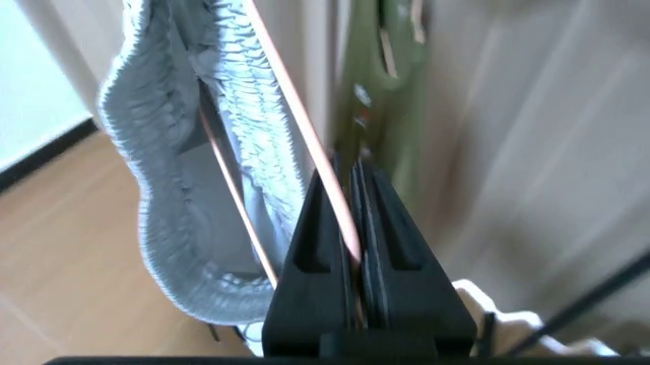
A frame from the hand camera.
Input: Are the camera and the point at x=483, y=139 more than 50 cm apart? Answer yes or no.
Output: Yes
Input: Tell me the distance between the camera and the point at x=75, y=178. Use centimeters.
Output: 135.8 cm
Input: What is the depth value of the point at x=440, y=22, in centimeters?
Output: 52.6 cm
Input: What distance separates the point at x=21, y=340 from the camera, in centimeters?
Output: 98.6 cm
Input: Quick one: depth of the point at x=474, y=179, in centimeters?
Output: 75.5 cm
Input: How much larger is the depth of the point at x=58, y=17 than that of the point at x=536, y=32, in centimeters?
Output: 42.3 cm
Input: Measure how far the point at x=474, y=179 and the point at x=536, y=32 are from each other. Use centimeters.
Output: 34.9 cm
